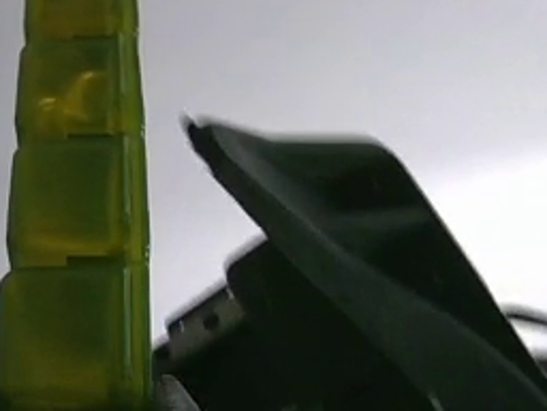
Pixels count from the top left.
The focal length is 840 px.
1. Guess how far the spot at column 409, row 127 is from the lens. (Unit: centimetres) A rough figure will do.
Approximately 82 centimetres.
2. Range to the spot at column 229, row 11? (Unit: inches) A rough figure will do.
Depth: 30 inches.
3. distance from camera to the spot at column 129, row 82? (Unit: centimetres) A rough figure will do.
Maybe 15 centimetres.
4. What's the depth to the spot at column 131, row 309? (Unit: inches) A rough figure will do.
The depth is 5 inches.
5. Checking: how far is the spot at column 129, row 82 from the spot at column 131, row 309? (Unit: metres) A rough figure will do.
Just about 0.05 metres.
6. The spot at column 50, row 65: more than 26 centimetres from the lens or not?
No.
